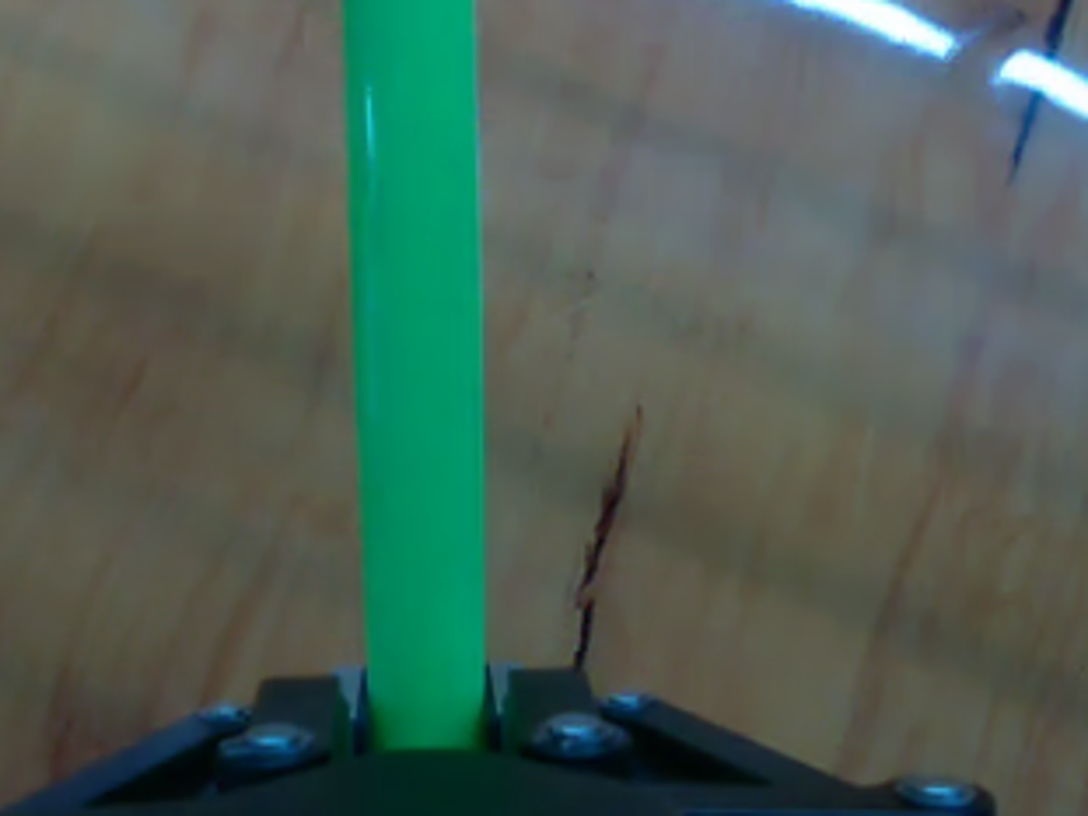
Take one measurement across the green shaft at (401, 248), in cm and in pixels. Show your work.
Actual span ~ 1.1 cm
Endpoints: (350, 250), (475, 246)
Span in pixels = sqrt((475 - 350)**2 + (250 - 246)**2) = 125 px
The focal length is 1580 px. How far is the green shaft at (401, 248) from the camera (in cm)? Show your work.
Depth = focal length * actual span / span in pixels = 1580 * 1.1 / 125 = 13.9 cm
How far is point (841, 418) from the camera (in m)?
0.331
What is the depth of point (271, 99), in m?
0.349
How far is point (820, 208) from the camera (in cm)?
34.6
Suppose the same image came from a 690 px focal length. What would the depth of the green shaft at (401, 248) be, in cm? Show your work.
Depth = focal length * actual span / span in pixels = 690 * 1.1 / 125 = 6.1 cm
